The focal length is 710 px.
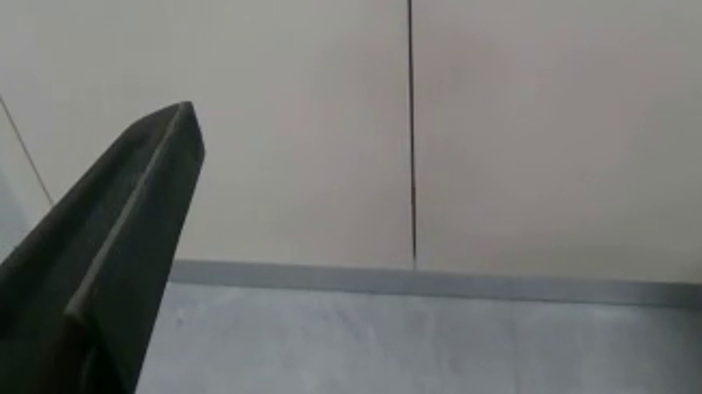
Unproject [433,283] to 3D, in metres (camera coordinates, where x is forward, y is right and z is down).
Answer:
(0.864, 0.103, 0.105)

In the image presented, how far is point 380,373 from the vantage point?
2.691 ft

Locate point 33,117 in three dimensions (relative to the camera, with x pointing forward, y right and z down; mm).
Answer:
(695, -303, -77)

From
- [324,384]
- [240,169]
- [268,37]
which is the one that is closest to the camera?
[268,37]

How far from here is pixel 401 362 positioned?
2.709 feet

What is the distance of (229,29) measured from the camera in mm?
597

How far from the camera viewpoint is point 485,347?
2.717 feet

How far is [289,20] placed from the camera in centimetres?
58.3

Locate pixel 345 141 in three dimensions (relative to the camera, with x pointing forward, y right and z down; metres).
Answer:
(0.668, -0.004, -0.053)

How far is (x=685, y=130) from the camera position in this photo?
60.4 cm

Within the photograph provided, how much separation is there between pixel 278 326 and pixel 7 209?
12.77 inches

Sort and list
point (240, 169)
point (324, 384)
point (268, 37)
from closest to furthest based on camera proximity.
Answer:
point (268, 37)
point (240, 169)
point (324, 384)

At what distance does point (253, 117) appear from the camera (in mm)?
661

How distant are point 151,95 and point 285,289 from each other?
338 mm

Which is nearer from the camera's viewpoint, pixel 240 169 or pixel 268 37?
pixel 268 37

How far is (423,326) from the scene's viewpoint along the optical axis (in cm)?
85.4

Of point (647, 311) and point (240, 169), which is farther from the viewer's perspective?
point (647, 311)

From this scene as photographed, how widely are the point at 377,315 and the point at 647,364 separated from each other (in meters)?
0.321

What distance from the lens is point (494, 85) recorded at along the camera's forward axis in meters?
0.600

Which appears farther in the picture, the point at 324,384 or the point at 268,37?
the point at 324,384

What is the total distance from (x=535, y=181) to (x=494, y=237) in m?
0.090

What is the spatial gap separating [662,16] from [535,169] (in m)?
0.189

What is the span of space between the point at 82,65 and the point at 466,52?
34.2 cm
